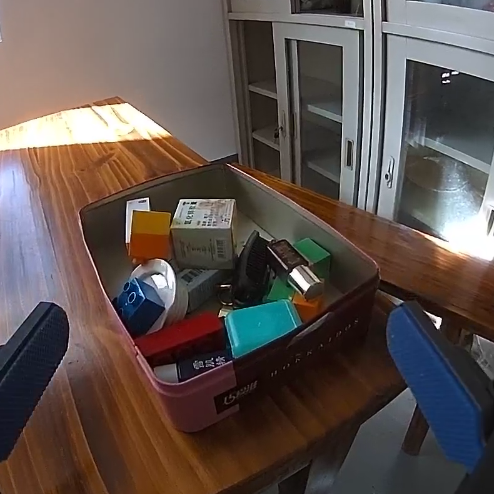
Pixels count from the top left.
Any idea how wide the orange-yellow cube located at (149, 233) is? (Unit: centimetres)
Close to 3.2cm.
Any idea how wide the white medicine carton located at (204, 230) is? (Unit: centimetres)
Close to 5.0cm.
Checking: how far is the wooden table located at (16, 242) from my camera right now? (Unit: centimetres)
That's 42.9cm.
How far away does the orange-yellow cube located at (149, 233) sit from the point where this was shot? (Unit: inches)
Close to 11.8in.
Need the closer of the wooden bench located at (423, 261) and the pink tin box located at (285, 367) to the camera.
The closer one is the pink tin box.
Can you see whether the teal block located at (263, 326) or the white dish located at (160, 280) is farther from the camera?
The white dish, I'd say.
